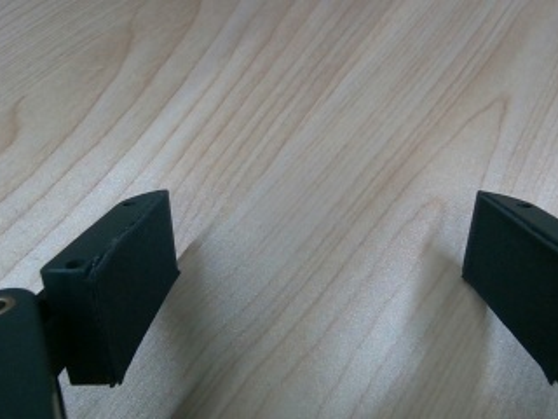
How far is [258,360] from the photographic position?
3.68 inches

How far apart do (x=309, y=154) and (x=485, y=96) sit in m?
0.067

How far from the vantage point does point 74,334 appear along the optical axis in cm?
6.2

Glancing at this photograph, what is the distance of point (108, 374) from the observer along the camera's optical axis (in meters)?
0.065

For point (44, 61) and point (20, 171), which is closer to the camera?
point (20, 171)

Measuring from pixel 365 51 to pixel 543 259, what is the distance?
9.9 cm

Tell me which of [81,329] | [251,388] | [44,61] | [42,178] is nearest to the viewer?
[81,329]

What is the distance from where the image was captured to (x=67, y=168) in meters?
0.119

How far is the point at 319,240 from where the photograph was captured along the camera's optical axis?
107 mm

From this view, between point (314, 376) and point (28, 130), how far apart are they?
11.8cm

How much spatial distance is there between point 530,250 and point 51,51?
0.164 metres

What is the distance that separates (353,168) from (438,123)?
1.37 inches

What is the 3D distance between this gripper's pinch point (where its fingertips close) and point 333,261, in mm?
11

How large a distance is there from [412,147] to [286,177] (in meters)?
0.042

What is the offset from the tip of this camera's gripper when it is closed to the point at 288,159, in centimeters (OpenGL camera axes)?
(-1.0, 2.3, -0.6)

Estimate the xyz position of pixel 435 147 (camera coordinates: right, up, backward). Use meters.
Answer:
(0.050, 0.020, -0.120)

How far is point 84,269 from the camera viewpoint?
5.9cm

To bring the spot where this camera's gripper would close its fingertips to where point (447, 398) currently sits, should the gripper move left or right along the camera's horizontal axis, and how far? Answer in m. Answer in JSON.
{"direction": "right", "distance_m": 0.027}

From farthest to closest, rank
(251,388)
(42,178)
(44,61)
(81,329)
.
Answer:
(44,61) > (42,178) > (251,388) > (81,329)

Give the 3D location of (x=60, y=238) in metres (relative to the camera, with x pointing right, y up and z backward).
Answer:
(-0.062, -0.008, -0.109)

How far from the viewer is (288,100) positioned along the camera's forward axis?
129mm

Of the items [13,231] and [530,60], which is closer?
[13,231]

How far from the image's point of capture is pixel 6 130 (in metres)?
0.126

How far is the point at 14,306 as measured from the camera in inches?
2.28

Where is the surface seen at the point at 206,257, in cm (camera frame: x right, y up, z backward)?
(-2.0, -1.3, -10.6)

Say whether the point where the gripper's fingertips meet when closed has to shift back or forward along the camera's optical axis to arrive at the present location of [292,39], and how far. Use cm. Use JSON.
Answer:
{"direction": "forward", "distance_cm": 2.9}
